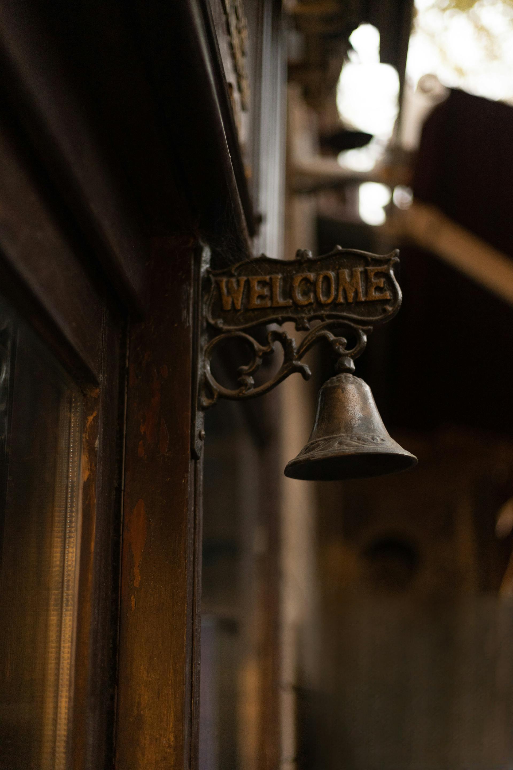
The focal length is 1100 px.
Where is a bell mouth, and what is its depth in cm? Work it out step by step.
Position in the image: (349, 465)
Endpoints: (284, 471), (417, 460)
Apparent span = sqrt((417 - 284)**2 + (471 - 460)**2) = 133 px
Actual span ~ 11.1 cm
Distance from the camera = focal length * actual span / apparent span = 1100 * 11.1 / 133 = 91.8 cm
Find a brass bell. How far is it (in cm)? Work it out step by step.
Position in the image: (348, 436)
Endpoints: (342, 478), (357, 378)
Apparent span = sqrt((357 - 342)**2 + (478 - 378)**2) = 101 px
Actual span ~ 8.3 cm
Distance from the camera = focal length * actual span / apparent span = 1100 * 8.3 / 101 = 90.4 cm
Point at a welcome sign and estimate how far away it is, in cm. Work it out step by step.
Position in the image: (304, 289)
Endpoints: (206, 297), (397, 282)
Apparent span = sqrt((397 - 206)**2 + (297 - 282)**2) = 192 px
Actual span ~ 15.8 cm
Distance from the camera = focal length * actual span / apparent span = 1100 * 15.8 / 192 = 90.5 cm
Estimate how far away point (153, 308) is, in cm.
93.1
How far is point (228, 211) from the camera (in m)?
0.93
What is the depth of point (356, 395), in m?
0.91
